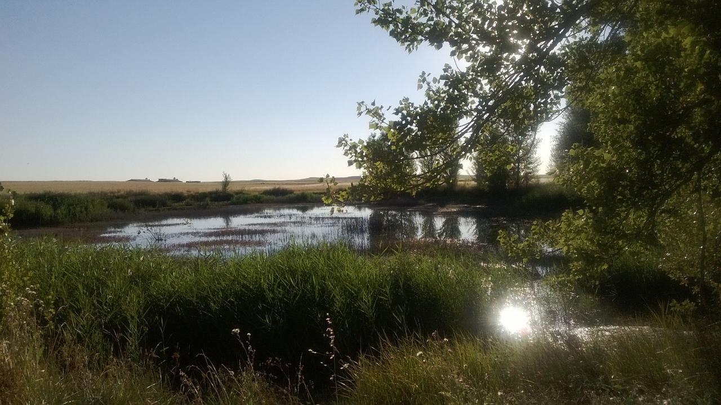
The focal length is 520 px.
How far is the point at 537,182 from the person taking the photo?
32.9m

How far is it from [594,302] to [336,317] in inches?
179

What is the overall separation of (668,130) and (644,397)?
1.79 meters

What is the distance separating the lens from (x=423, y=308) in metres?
7.45

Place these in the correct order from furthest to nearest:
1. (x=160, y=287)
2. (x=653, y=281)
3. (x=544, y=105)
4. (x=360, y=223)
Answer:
(x=360, y=223) → (x=653, y=281) → (x=160, y=287) → (x=544, y=105)

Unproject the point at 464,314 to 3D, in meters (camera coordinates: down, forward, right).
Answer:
(1.57, 7.37, 1.46)

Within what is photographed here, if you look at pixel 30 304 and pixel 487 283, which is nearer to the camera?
pixel 30 304

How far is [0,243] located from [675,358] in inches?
241

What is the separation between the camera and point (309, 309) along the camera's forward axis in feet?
23.4

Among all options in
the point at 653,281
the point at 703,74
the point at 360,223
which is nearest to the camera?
the point at 703,74

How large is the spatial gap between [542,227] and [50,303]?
5.90 metres

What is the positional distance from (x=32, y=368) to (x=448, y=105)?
4.26 metres

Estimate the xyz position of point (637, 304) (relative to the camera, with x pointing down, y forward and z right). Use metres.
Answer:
(1.74, 8.92, 4.70)

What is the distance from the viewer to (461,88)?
4969 millimetres

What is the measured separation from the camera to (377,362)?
201 inches

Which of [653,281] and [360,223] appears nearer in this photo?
[653,281]

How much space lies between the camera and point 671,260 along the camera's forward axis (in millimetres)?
5016

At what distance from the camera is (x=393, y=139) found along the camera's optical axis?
4656mm

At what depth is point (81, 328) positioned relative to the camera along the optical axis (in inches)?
263

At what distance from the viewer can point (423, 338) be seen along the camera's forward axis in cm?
673

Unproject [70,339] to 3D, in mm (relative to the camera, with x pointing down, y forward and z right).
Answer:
(1501, 5770, -3185)

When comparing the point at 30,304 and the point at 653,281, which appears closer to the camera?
the point at 30,304

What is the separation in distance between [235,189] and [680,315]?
5119 centimetres
